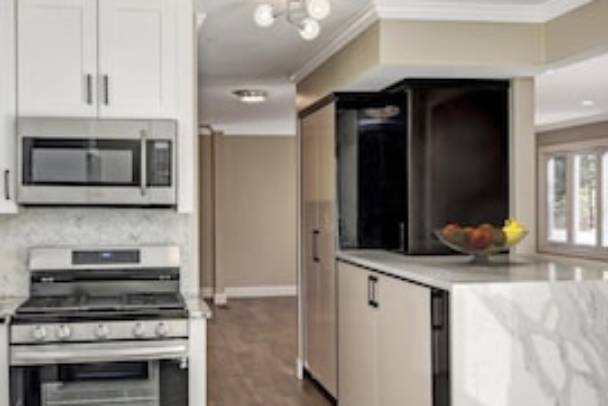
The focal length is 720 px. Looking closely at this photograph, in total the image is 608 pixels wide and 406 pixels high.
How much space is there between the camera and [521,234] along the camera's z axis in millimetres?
3694

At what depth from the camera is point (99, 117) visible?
10.9ft

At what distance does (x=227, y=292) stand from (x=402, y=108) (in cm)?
598

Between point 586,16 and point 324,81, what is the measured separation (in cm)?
180

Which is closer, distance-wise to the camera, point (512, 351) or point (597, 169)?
point (512, 351)

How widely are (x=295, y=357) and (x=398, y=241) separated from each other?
213 centimetres

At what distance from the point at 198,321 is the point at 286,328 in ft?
15.0

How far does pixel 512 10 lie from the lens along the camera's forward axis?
12.4ft

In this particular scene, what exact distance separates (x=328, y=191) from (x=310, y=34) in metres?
1.45

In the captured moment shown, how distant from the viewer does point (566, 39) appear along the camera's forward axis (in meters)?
3.70

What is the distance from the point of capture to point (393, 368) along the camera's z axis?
3.48 metres

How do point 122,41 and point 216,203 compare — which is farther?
point 216,203

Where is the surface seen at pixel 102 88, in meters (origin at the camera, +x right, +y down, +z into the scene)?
(-0.95, -0.54, 3.34)

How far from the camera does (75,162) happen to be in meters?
3.28

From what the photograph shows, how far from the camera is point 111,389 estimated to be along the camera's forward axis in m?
3.00

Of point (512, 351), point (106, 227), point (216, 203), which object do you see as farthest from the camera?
point (216, 203)

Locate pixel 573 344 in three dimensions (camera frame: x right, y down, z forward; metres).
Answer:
(1.05, 0.55, 2.94)

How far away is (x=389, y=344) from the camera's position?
353 cm

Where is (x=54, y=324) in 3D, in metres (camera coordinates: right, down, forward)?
(-1.04, 0.50, 2.96)

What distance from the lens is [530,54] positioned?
3.88 m

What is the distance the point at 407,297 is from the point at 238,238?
6779 millimetres

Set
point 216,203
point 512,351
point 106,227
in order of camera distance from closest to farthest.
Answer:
point 512,351 → point 106,227 → point 216,203

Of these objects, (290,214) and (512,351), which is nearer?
(512,351)
